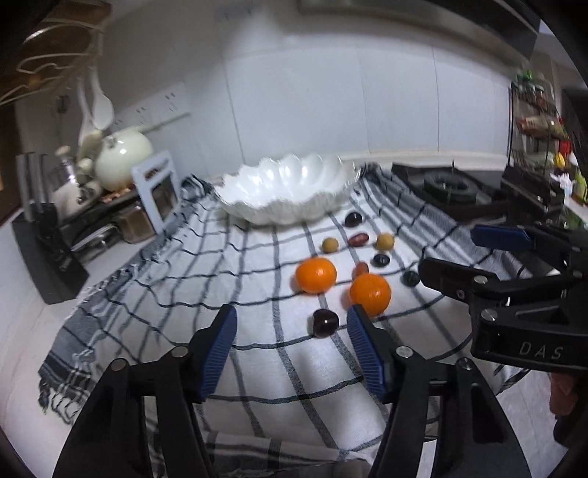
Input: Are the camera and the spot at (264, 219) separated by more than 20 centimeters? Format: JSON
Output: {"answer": true}
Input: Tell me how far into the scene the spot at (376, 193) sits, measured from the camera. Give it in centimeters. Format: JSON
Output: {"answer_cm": 42.5}
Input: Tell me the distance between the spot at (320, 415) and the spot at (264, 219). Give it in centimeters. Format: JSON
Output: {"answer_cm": 28.8}
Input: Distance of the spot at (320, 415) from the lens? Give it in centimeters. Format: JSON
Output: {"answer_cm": 14.7}
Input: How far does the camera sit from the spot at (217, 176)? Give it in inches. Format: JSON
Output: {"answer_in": 22.4}
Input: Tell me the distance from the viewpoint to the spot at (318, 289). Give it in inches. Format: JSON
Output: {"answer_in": 9.6}
